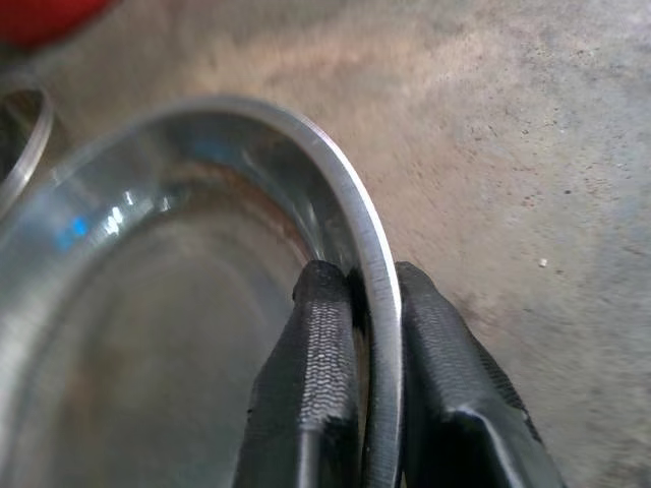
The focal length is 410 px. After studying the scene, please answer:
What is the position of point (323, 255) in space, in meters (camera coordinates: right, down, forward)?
(-0.001, 0.006, 0.121)

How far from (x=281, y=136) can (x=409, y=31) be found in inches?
3.93

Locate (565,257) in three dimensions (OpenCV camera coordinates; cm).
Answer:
(6.1, 0.6, 10.6)

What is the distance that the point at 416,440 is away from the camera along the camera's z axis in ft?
0.206

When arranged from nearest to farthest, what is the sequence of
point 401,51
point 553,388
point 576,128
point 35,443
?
point 553,388 → point 576,128 → point 35,443 → point 401,51

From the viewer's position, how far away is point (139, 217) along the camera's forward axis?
0.169 metres

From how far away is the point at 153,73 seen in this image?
0.256 meters

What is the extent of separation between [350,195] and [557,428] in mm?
67

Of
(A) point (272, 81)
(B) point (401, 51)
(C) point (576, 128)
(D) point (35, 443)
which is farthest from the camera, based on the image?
(A) point (272, 81)

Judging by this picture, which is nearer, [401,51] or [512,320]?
[512,320]

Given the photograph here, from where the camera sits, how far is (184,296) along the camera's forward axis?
150mm

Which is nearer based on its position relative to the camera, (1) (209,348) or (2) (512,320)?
(2) (512,320)

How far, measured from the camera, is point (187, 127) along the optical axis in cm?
14.4

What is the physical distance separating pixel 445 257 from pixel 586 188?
4.2 cm

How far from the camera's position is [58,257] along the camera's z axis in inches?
6.54

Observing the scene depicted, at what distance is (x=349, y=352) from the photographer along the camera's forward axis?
67mm

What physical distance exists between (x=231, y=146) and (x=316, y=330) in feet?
0.292

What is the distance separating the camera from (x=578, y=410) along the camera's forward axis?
8.9 cm

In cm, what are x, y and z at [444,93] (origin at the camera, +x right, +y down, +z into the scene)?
(4.3, -5.2, 15.2)

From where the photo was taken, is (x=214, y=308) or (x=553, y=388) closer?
(x=553, y=388)

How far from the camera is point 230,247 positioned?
0.147m

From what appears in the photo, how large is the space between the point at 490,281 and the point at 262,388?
73 millimetres
